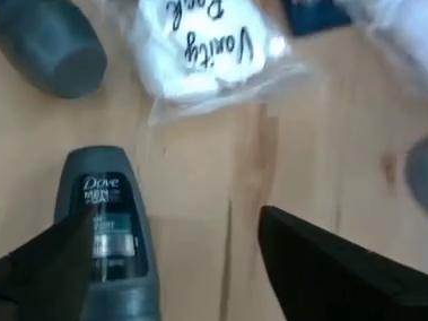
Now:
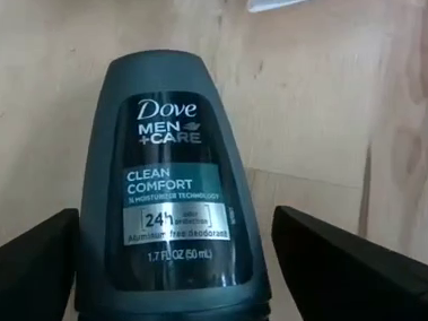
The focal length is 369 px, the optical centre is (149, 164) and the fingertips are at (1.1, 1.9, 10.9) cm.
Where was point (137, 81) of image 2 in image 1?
[84, 166]
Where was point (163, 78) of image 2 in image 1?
[100, 163]
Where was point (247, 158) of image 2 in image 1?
[151, 210]
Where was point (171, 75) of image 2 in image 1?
[105, 161]
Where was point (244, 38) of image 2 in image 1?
[152, 137]
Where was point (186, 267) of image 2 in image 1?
[112, 269]
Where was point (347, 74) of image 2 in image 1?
[214, 156]
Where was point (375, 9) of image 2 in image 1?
[230, 117]
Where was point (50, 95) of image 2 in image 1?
[25, 175]
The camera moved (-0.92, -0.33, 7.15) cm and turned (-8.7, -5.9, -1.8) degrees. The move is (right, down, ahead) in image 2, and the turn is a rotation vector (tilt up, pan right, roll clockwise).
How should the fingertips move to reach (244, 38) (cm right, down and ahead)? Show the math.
Match in image 1: (152, 137)
Lens distortion: small
Without the rotation = (152, 137) rotated by (8.7, 5.9, 1.8) degrees = (193, 80)
Disparity in x = 193 − 244 = -51 px
Pixels from centre = 193 − 149 = 44 px
Depth = (focal length × move right − pixels from centre × move ahead) / disparity = (369 × (-0.92) − 44 × 7.15) / (-51) = (-339.48 − 314.6) / (-51) = -654.08 / (-51) = 12.8 cm
Right of the camera = (x − centre x) × depth / focal length = (244 − 149) × 12.8 / 369 = 3.3 cm
Down from the camera = (y − centre y) × depth / focal length = (38 − 164) × 12.8 / 369 = -4.4 cm
From the fingertips = (right, down, depth) − fingertips = (3.3, -4.4, 12.8) − (1.1, 1.9, 10.9) = (2.2, -6.3, 1.9) cm
Between the fingers? no
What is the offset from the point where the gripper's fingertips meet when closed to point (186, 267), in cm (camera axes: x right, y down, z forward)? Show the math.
Match in image 1: (112, 269)
Lens distortion: small
Without the rotation = (112, 269) rotated by (8.7, 5.9, 1.8) degrees = (148, 210)
Disparity in y = 210 − 267 = -57 px
Pixels from centre = 210 − 164 = 46 px
Depth = (focal length × move down − pixels from centre × move ahead) / disparity = (369 × (-0.33) − 46 × 7.15) / (-57) = (-121.77 − 328.9) / (-57) = -450.67 / (-57) = 7.9 cm
Right of the camera = (x − centre x) × depth / focal length = (186 − 149) × 7.9 / 369 = 0.8 cm
Down from the camera = (y − centre y) × depth / focal length = (267 − 164) × 7.9 / 369 = 2.2 cm
From the fingertips = (right, down, depth) − fingertips = (0.8, 2.2, 7.9) − (1.1, 1.9, 10.9) = (-0.3, 0.3, -3.0) cm
Between the fingers? maybe
